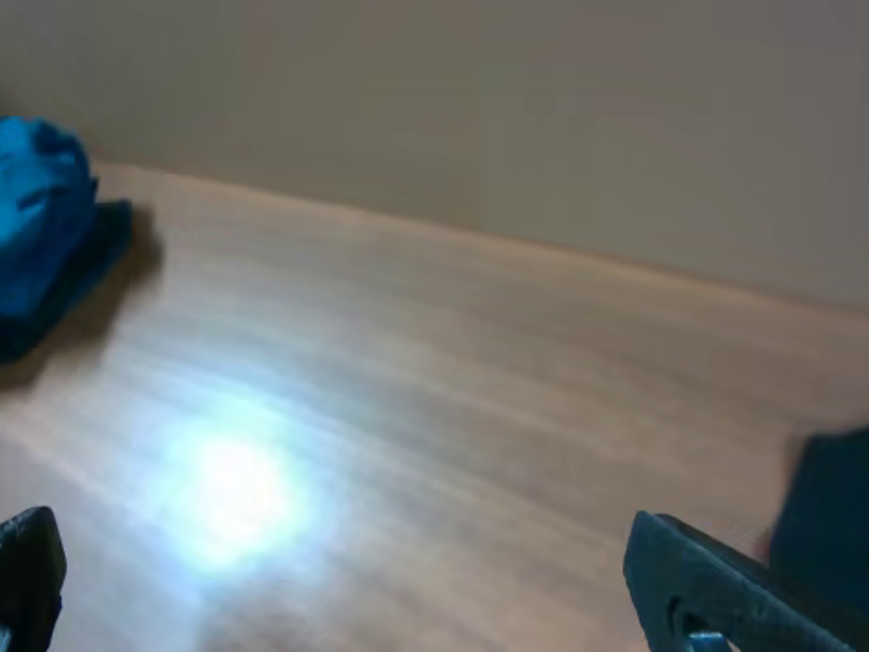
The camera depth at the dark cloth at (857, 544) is 33.3 cm.
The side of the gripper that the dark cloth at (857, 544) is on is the right.
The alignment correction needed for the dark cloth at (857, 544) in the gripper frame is 28.5 cm right and 18.2 cm down.
